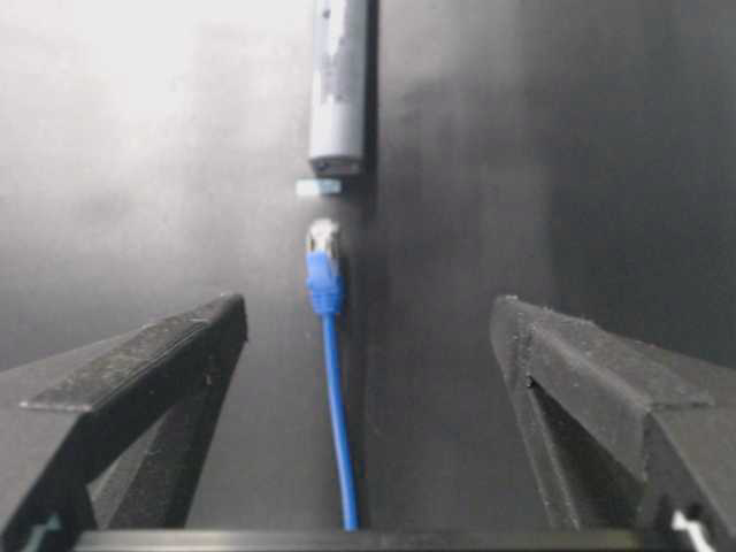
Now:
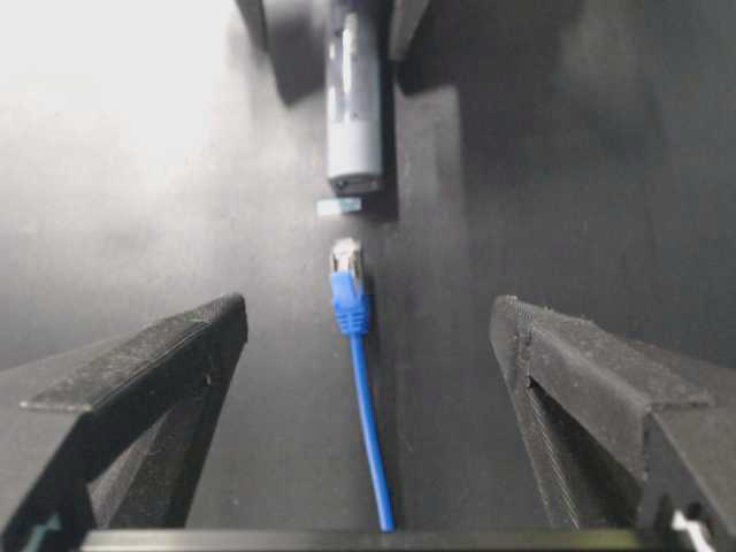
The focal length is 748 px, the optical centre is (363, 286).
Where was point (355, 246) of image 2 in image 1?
[333, 228]
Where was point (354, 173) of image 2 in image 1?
[335, 155]
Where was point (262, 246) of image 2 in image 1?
[239, 223]
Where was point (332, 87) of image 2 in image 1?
[317, 69]
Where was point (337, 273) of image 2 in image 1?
[313, 253]
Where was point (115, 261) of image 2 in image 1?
[89, 230]
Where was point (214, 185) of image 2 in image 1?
[194, 158]
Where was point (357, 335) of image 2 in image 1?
[329, 316]
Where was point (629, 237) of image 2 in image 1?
[606, 232]
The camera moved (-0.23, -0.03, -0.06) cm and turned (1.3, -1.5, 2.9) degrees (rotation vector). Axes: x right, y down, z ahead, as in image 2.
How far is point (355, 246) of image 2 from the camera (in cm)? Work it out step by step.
In image 1: (333, 228)
Lens distortion: small
Corrected for the turn = (333, 228) rotated by (-1.3, 1.5, -2.9) degrees = (350, 246)
Shift in x = 350 − 355 = -5 px, too small to triangulate
Depth by eye ≈ 29.0 cm
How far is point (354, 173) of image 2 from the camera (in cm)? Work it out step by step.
In image 1: (335, 155)
Lens distortion: small
Corrected for the turn = (335, 155) rotated by (-1.3, 1.5, -2.9) degrees = (349, 174)
Shift in x = 349 − 354 = -5 px, too small to triangulate
Depth by eye ≈ 29.1 cm
